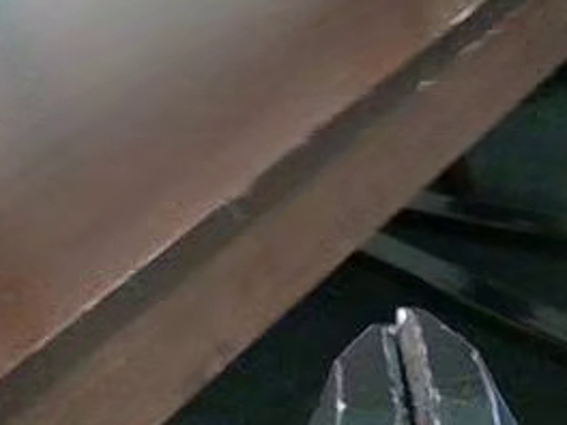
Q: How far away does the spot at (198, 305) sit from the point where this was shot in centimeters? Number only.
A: 35.3
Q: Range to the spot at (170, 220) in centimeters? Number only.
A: 34.9
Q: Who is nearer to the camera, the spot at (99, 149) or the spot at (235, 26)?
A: spot at (99, 149)
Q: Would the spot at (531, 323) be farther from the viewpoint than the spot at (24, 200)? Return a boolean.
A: true
